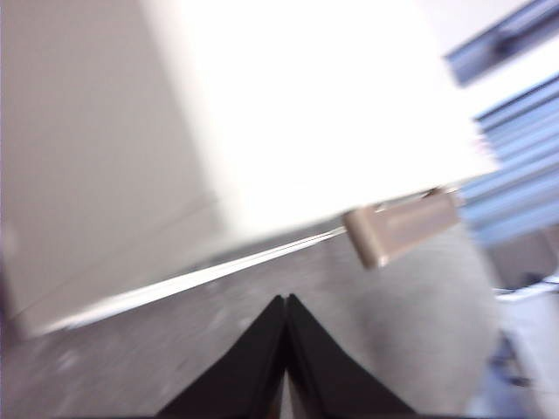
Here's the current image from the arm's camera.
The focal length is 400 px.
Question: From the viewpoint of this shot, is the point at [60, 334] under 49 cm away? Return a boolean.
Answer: True

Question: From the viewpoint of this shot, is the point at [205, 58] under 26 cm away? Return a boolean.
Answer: True

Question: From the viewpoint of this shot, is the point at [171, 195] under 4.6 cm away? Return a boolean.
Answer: False

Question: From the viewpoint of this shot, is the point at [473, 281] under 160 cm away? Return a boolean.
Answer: True

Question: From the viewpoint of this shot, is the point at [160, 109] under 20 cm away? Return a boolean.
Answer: True

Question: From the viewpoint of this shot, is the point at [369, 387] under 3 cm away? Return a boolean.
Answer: False

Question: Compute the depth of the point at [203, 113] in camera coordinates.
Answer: 10.2 cm.

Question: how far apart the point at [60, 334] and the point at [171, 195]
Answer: 18.9 cm.

